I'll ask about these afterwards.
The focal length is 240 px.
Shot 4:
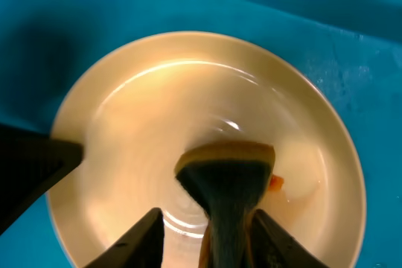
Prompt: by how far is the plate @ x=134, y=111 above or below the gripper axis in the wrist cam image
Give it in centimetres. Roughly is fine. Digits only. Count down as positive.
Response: -2

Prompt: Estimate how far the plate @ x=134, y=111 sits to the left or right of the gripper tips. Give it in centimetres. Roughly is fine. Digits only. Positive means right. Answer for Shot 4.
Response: -5

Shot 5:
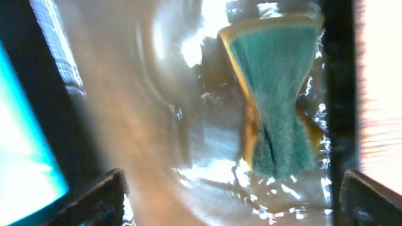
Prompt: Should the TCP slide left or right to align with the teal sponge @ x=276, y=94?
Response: right

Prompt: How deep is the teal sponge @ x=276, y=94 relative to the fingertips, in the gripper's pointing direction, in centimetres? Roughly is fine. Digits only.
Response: 6

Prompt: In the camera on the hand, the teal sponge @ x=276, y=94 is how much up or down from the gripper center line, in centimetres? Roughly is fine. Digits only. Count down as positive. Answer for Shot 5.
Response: -1

